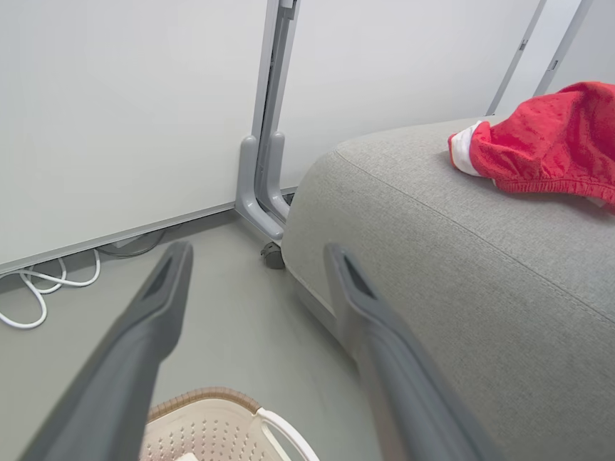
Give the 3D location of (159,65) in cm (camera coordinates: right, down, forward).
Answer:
(-23.9, -26.8, 53.6)

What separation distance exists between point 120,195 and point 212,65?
0.951ft

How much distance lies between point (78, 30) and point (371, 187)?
0.454m

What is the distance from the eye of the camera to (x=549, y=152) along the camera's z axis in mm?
396

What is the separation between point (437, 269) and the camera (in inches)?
15.59

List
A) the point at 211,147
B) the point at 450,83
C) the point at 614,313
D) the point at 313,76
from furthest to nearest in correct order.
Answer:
the point at 450,83, the point at 313,76, the point at 211,147, the point at 614,313

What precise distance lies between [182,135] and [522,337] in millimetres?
592

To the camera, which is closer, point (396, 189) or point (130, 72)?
point (396, 189)

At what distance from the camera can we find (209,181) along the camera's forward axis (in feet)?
2.415

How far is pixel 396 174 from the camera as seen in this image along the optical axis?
18.12 inches

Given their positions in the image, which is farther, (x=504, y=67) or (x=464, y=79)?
(x=504, y=67)

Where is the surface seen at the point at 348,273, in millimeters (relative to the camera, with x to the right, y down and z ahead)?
(10, 11, 89)

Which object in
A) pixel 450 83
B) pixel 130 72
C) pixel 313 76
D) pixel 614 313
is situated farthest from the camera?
pixel 450 83

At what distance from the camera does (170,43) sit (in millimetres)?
528

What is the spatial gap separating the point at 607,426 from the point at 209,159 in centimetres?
68.1

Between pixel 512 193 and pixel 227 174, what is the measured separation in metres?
0.540

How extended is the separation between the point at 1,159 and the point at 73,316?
0.283 metres

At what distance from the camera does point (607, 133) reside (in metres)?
0.378

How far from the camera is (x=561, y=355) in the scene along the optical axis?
0.323m

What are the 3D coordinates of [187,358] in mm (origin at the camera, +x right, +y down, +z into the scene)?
(-196, 212, 554)

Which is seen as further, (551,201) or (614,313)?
(551,201)

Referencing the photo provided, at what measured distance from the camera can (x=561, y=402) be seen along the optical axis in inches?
12.75

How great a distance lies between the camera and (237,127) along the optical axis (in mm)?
709
